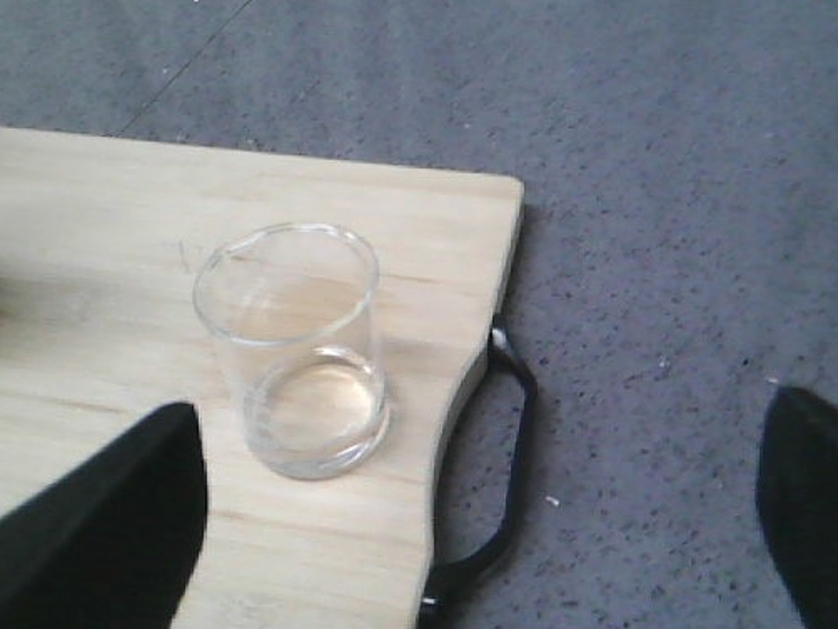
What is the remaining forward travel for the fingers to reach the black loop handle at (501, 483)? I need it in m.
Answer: Approx. 0.117m.
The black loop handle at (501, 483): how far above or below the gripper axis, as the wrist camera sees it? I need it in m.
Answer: Down by 0.096m.
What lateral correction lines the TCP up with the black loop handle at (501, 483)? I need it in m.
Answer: Right by 0.005m.
